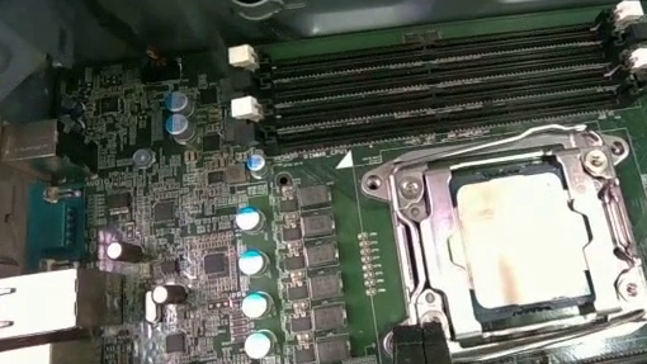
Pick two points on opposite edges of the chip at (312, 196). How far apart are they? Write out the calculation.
True span ~ 1.1 cm
Edges: (297, 196), (330, 196)
Span in the image = 330 - 297 = 33 px
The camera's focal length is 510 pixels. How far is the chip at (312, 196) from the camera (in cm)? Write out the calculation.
Distance from the camera = focal length * true span / span in the image = 510 * 1.1 / 33 = 17.0 cm
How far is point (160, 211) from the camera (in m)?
0.18
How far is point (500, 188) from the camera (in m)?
0.18
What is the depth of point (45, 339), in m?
0.14
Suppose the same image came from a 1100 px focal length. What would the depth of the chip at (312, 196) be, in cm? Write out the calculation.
Distance from the camera = focal length * true span / span in the image = 1100 * 1.1 / 33 = 36.7 cm
